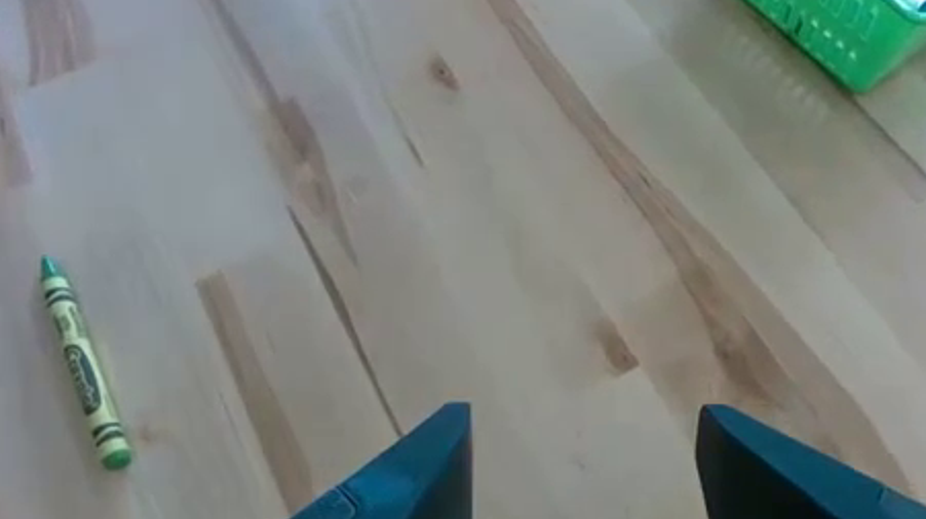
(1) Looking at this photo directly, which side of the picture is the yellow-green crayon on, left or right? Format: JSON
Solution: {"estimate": "left"}
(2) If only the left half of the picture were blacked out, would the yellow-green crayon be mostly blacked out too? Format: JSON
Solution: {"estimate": "yes"}
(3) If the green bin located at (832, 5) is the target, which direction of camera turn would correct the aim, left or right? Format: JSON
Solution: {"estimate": "right"}
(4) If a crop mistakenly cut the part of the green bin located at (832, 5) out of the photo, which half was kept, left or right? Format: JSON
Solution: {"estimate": "left"}
